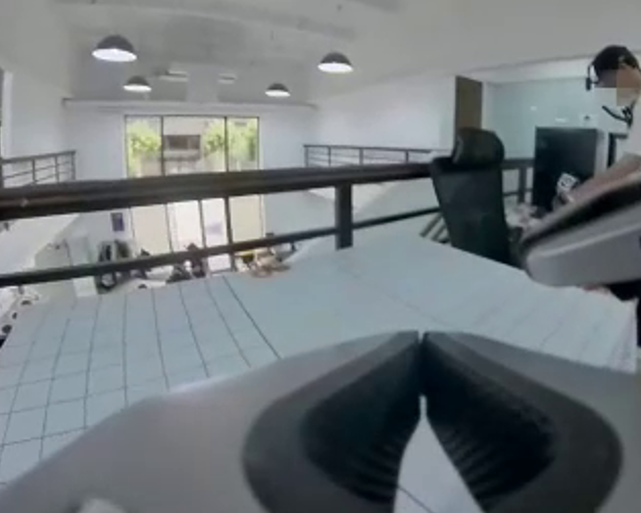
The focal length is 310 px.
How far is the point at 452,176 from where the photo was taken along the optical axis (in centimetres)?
107.7

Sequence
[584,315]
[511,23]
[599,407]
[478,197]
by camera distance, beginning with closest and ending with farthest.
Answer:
[599,407]
[584,315]
[478,197]
[511,23]

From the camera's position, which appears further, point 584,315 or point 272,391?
point 584,315

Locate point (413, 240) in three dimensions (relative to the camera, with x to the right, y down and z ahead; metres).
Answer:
(0.332, -0.052, 1.088)

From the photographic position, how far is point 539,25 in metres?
2.149

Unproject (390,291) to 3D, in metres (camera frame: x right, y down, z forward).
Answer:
(0.167, 0.088, 0.749)

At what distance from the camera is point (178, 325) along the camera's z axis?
0.668 metres

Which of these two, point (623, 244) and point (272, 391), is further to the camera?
point (623, 244)

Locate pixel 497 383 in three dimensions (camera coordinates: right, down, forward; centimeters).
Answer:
(4.1, 3.4, 6.8)

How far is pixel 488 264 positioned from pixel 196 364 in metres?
0.758

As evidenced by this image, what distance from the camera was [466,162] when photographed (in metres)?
1.082

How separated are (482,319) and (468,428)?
576mm

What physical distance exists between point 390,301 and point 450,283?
17.4 cm

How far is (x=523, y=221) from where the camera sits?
1272mm

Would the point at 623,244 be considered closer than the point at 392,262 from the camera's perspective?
Yes

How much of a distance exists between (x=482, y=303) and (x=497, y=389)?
0.654 metres

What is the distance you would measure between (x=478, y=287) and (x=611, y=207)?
612 millimetres

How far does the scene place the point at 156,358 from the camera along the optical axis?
1.858 ft

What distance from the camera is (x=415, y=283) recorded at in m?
0.773

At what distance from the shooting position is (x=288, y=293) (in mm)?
787

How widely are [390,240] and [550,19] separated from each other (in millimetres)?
3371

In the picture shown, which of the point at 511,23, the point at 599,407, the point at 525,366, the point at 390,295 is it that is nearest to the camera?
the point at 599,407

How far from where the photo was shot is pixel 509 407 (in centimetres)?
6.4
